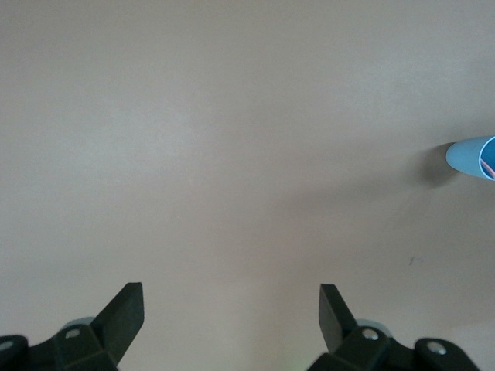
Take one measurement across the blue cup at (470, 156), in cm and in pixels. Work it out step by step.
Actual size ≈ 6.6 cm
Edge pixels: (470, 138), (470, 175)
Size in the image = 175 − 138 = 37 px
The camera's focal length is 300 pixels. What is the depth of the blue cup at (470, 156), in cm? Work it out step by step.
Depth = focal length × actual size / size in the image = 300 × 6.6 / 37 = 53.5 cm
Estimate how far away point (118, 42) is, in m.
0.559
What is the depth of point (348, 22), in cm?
55.7
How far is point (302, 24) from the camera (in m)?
0.557
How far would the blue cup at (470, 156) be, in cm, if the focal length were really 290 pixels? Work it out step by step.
Depth = focal length × actual size / size in the image = 290 × 6.6 / 37 = 51.7 cm
